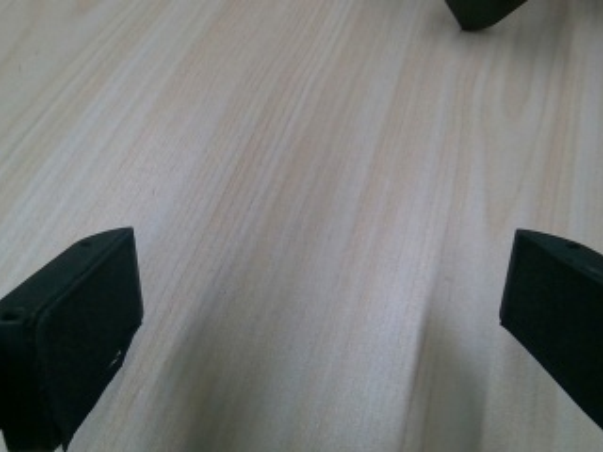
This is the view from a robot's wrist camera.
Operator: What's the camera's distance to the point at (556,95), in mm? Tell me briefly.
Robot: Measured from the camera, the point at (556,95) is 162 mm away.
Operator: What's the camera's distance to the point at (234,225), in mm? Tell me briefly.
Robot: Measured from the camera, the point at (234,225) is 126 mm away.
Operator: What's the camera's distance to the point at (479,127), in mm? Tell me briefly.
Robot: Measured from the camera, the point at (479,127) is 151 mm away.
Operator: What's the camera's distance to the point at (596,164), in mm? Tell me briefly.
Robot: Measured from the camera, the point at (596,164) is 147 mm away.
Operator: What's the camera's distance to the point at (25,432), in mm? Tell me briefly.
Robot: Measured from the camera, the point at (25,432) is 61 mm away.
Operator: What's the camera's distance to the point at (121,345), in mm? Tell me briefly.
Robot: Measured from the camera, the point at (121,345) is 82 mm away.
